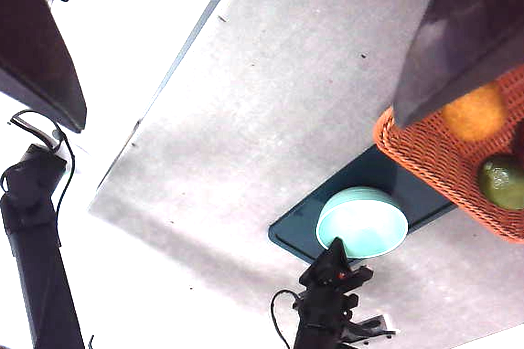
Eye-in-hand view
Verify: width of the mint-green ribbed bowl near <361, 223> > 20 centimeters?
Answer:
no
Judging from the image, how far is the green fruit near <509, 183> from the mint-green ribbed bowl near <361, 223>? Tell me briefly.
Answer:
Somewhere around 19.8 centimeters.
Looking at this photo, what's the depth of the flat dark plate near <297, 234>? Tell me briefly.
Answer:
About 68.1 centimeters from the camera.
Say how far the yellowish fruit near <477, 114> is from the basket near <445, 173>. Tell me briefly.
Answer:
They're about 8.7 centimeters apart.
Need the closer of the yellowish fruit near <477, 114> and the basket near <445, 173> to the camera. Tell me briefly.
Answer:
The yellowish fruit is closest.
